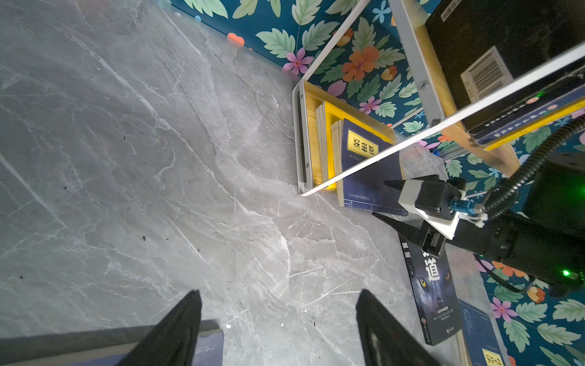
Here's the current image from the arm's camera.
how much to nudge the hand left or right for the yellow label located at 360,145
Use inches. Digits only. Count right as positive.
5.5

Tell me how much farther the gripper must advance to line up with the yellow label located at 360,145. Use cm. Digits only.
27.7

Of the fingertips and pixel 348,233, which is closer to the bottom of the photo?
The fingertips.

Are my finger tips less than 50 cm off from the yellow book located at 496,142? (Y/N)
Y.

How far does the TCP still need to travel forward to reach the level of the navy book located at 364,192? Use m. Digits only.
0.231

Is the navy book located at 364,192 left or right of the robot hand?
right

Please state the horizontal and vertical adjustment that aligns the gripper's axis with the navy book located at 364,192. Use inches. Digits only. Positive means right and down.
[5.6, 2.8]

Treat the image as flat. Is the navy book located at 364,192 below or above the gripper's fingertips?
Above.

